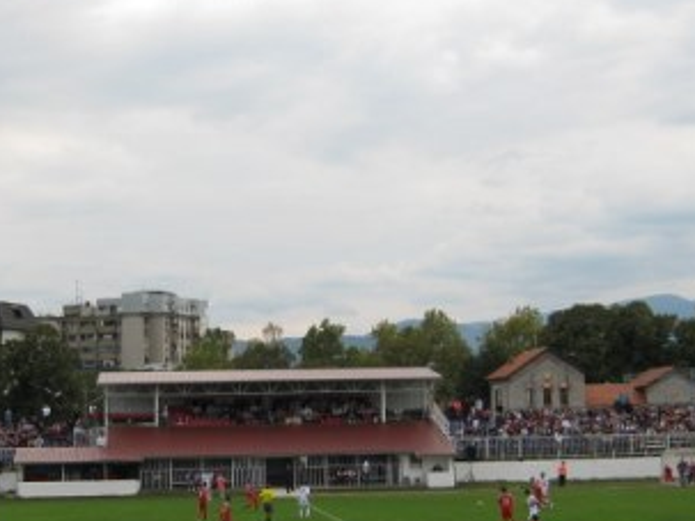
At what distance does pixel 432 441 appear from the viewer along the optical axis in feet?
251

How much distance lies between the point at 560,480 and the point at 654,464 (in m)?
9.24

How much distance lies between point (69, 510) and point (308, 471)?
18.7 meters

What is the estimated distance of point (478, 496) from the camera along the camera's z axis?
210 ft

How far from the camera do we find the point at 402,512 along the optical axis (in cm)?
5420

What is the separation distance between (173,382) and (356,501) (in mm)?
17161

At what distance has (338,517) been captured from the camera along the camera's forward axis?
52.8m

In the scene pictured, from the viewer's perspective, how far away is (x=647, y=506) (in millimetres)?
54839

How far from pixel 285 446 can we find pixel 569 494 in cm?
1861

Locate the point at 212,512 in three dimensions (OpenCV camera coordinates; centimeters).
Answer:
(-576, 1075, 5541)

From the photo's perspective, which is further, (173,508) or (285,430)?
(285,430)

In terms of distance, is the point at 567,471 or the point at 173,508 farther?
the point at 567,471

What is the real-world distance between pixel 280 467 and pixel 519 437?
566 inches

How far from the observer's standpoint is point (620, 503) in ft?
186

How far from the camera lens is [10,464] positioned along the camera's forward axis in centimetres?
7486

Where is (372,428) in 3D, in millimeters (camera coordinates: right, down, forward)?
(1503, 10003, 78167)

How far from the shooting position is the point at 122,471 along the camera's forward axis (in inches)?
2939

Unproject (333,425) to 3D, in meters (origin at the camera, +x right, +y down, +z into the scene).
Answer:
(-0.82, 9.92, 78.52)

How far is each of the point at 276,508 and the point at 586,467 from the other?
24.1 metres

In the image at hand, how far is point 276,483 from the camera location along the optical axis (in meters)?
75.3
